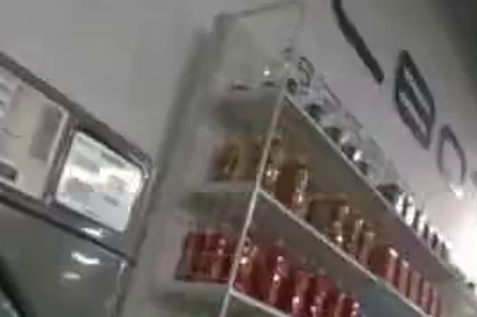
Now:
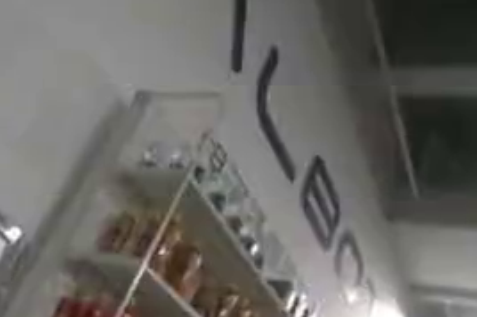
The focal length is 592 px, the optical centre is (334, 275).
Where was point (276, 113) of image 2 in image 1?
[352, 11]
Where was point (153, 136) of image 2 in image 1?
[241, 58]
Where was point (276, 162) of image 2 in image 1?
[362, 64]
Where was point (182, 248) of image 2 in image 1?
[288, 166]
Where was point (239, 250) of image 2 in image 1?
[344, 159]
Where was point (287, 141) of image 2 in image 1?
[368, 40]
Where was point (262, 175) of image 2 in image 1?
[350, 81]
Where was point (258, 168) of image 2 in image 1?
[346, 73]
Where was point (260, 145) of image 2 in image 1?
[344, 48]
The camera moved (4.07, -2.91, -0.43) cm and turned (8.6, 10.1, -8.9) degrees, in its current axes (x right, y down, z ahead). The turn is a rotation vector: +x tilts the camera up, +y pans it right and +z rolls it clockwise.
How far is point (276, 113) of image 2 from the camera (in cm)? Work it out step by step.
In image 1: (352, 11)
Lens distortion: small
Corrected for the turn = (352, 11) rotated by (-8.6, -10.1, 8.9) degrees = (281, 108)
Shift in x = 281 - 276 = 5 px, too small to triangulate
Depth by eye: about 323.4 cm
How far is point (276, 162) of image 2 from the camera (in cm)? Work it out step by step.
In image 1: (362, 64)
Lens distortion: small
Corrected for the turn = (362, 64) rotated by (-8.6, -10.1, 8.9) degrees = (283, 158)
Shift in x = 283 - 276 = 7 px, too small to triangulate
Depth by eye: about 331.0 cm
